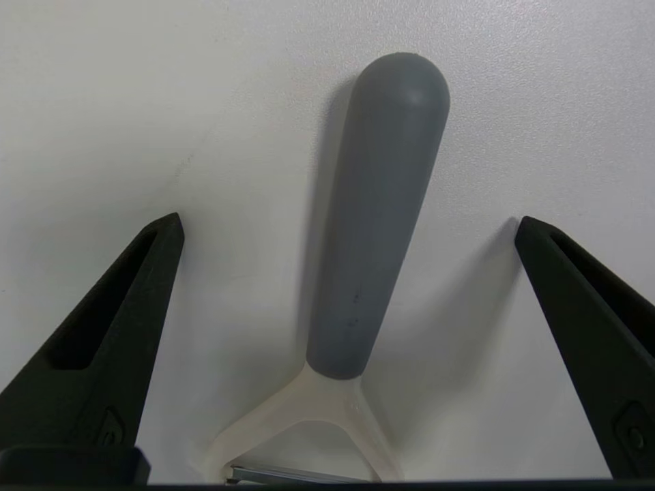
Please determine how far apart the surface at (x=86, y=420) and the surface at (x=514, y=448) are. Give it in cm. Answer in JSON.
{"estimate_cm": 14.1}

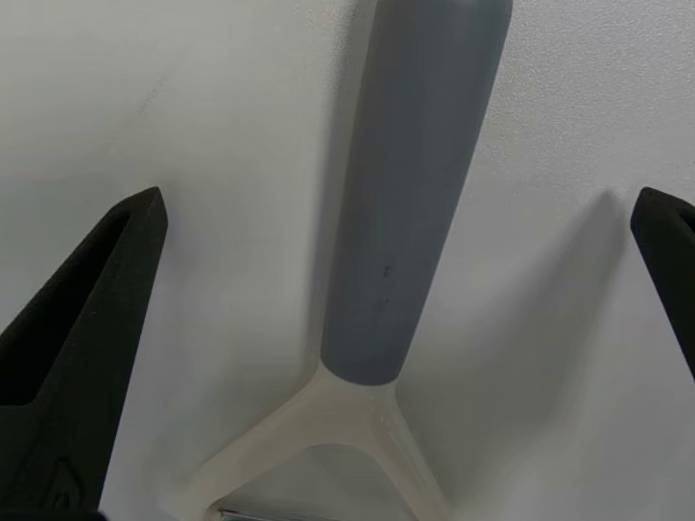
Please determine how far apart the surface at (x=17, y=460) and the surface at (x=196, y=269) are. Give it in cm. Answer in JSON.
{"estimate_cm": 7.4}

